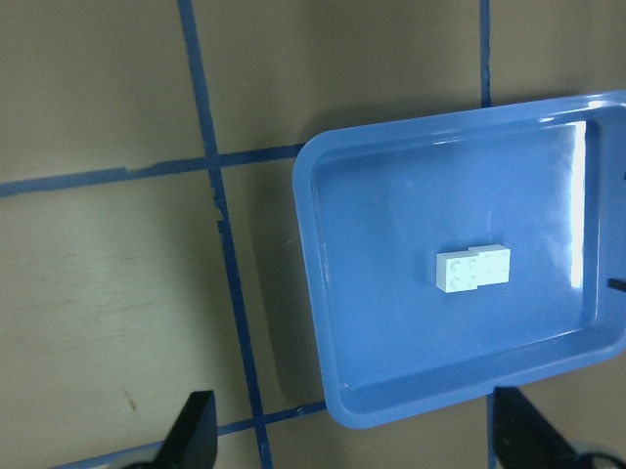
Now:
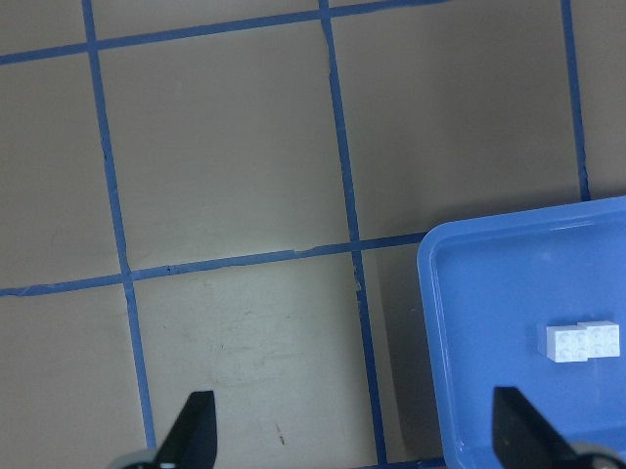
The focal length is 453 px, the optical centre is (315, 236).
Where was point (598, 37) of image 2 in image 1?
out of view
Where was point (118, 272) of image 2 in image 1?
out of view
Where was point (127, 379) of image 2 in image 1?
out of view
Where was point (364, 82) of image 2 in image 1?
out of view
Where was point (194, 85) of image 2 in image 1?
out of view
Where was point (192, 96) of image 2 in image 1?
out of view
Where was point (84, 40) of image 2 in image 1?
out of view
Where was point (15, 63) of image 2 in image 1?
out of view
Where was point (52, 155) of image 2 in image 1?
out of view
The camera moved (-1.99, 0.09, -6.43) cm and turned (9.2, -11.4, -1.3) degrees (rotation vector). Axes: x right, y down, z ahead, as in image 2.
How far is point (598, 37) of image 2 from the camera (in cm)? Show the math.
Match in image 1: out of view, so can't triangulate
Depth ≈ 45.9 cm
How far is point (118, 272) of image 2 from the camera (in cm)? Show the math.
Match in image 1: out of view, so can't triangulate
Depth ≈ 47.5 cm
